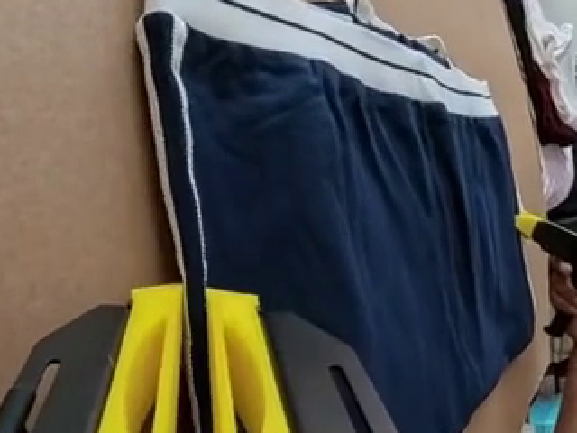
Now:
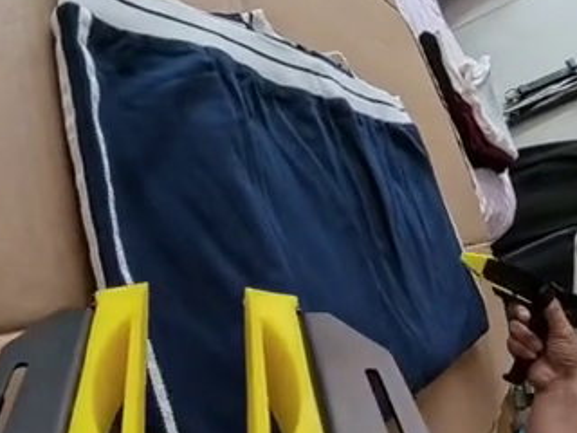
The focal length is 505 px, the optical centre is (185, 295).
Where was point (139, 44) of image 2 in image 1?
[239, 57]
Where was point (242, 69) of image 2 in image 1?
[346, 82]
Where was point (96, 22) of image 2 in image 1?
[191, 35]
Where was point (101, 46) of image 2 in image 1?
[196, 64]
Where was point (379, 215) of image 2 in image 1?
[460, 240]
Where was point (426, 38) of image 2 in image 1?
out of view
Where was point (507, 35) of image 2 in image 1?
out of view
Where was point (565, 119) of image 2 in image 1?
out of view
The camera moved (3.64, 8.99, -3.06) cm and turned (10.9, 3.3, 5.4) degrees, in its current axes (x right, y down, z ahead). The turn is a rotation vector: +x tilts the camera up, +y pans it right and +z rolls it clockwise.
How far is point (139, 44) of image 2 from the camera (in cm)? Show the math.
Same point in image 1: (239, 57)
Lens distortion: too large to triangulate
Depth ≈ 31.6 cm
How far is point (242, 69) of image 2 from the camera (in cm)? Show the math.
Same point in image 1: (346, 82)
Lens distortion: too large to triangulate
Depth ≈ 37.9 cm
